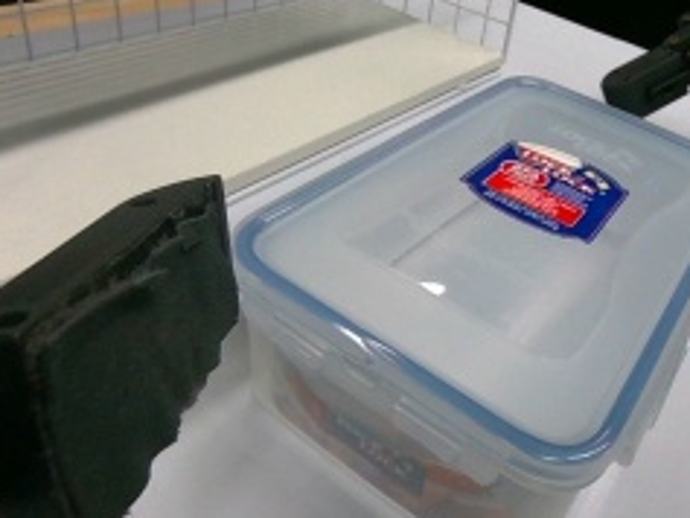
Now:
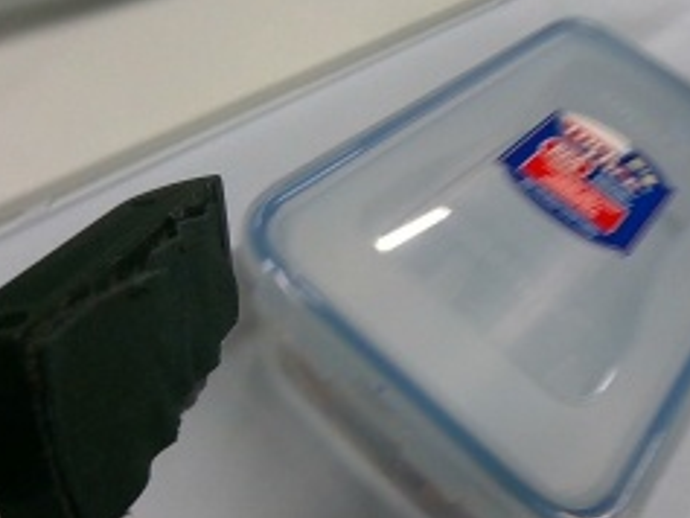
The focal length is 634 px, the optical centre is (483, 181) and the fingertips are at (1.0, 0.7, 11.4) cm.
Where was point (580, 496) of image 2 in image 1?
[573, 434]
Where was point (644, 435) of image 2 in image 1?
[628, 380]
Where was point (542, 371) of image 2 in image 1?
[523, 335]
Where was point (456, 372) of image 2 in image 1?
[440, 340]
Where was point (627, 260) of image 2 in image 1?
[591, 245]
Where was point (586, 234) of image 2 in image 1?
[550, 228]
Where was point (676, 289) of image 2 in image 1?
[642, 266]
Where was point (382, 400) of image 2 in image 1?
[372, 371]
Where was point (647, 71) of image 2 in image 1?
[590, 110]
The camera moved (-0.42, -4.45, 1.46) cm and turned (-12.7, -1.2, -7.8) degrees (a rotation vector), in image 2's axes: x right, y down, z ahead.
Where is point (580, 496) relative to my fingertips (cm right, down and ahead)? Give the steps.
Match in image 1: (573, 434)
Lens distortion: small
Corrected for the turn = (573, 434) rotated by (12.7, 1.2, 7.8) degrees = (557, 293)
Shift in y = 293 − 496 = -203 px
Pixels from centre = 293 − 181 = 112 px
Depth = (focal length × move down − pixels from centre × move ahead) ÷ shift = (634 × (-4.45) − 112 × 1.46) ÷ (-203) = (-2821.3 − 163.52) ÷ (-203) = -2984.82 ÷ (-203) = 14.7 cm
Right of the camera = (x − centre x) × depth ÷ focal length = (580 − 483) × 14.7 ÷ 634 = 2.2 cm
Down from the camera = (y − centre y) × depth ÷ focal length = (496 − 181) × 14.7 ÷ 634 = 7.3 cm
Offset = (right, down, depth) − fingertips = (2.2, 7.3, 14.7) − (1.0, 0.7, 11.4) = (1.2, 6.6, 3.3) cm
Would the fingertips close on that exact spot? no
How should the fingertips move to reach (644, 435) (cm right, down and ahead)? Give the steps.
Match in image 1: (628, 380)
Lens distortion: small
Corrected for the turn = (628, 380) rotated by (12.7, 1.2, 7.8) degrees = (617, 252)
Shift in y = 252 − 435 = -183 px
Pixels from centre = 252 − 181 = 71 px
Depth = (focal length × move down − pixels from centre × move ahead) ÷ shift = (634 × (-4.45) − 71 × 1.46) ÷ (-183) = (-2821.3 − 103.66) ÷ (-183) = -2924.96 ÷ (-183) = 16.0 cm
Right of the camera = (x − centre x) × depth ÷ focal length = (644 − 483) × 16.0 ÷ 634 = 4.1 cm
Down from the camera = (y − centre y) × depth ÷ focal length = (435 − 181) × 16.0 ÷ 634 = 6.4 cm
Offset = (right, down, depth) − fingertips = (4.1, 6.4, 16.0) − (1.0, 0.7, 11.4) = (3.1, 5.7, 4.6) cm
Would the fingertips close on that exact spot? no
